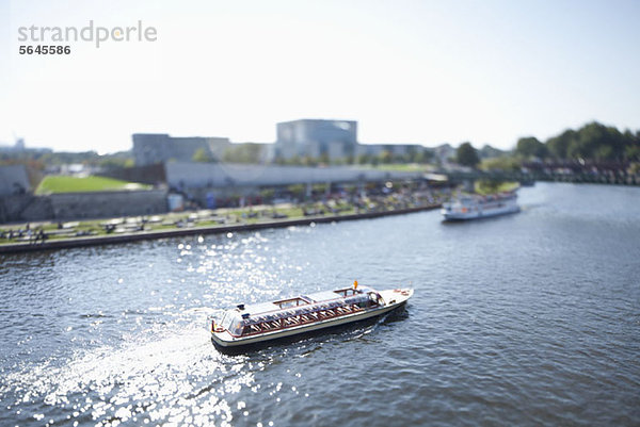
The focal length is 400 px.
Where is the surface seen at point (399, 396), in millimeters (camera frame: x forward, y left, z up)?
(21656, -4305, -9940)

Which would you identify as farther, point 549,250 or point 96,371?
point 549,250

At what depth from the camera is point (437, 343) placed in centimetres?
2745

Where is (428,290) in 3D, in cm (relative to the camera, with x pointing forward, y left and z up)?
(3822, -1035, -734)

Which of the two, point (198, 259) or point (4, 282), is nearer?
point (4, 282)

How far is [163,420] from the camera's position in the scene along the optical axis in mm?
19734

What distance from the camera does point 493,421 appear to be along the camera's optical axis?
19.6 m

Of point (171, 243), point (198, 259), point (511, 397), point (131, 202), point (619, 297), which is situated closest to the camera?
point (511, 397)

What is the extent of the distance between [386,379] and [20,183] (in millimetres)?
78546

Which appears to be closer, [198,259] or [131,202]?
[198,259]

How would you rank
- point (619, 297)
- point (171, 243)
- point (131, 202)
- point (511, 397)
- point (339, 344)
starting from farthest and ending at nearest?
point (131, 202) > point (171, 243) > point (619, 297) > point (339, 344) > point (511, 397)

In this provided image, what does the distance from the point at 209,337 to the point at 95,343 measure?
292 inches

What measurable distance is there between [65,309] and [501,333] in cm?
3424

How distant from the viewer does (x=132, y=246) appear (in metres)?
56.5

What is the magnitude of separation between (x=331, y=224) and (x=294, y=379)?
180ft

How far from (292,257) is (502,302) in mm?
25293

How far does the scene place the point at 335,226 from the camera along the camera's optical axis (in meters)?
74.9

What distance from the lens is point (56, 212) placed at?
7006 cm

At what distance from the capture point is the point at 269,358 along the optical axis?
25.5m

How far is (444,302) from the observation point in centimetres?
3478

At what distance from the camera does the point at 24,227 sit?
204ft

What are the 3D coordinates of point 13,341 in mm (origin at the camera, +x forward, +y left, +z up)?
(27203, 20870, -8711)

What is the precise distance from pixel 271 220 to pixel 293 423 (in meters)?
55.1
